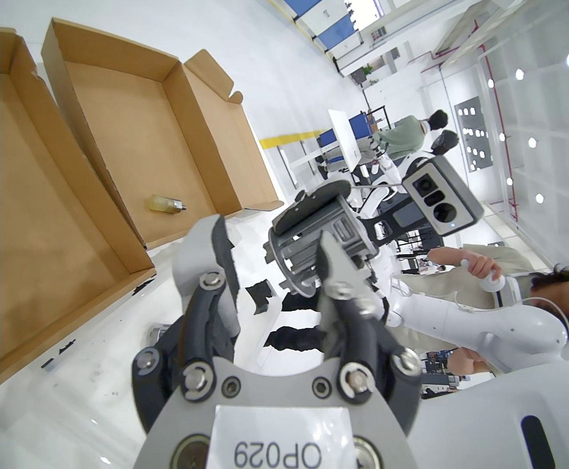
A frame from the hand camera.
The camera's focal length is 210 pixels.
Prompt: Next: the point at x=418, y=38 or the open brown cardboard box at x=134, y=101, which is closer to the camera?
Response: The open brown cardboard box at x=134, y=101.

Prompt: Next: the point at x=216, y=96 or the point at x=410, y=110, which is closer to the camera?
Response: The point at x=216, y=96.

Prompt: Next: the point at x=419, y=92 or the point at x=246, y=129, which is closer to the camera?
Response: The point at x=246, y=129.

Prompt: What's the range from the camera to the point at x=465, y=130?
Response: 5.49 m.

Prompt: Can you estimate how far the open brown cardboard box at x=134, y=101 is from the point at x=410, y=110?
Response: 7.89 m.

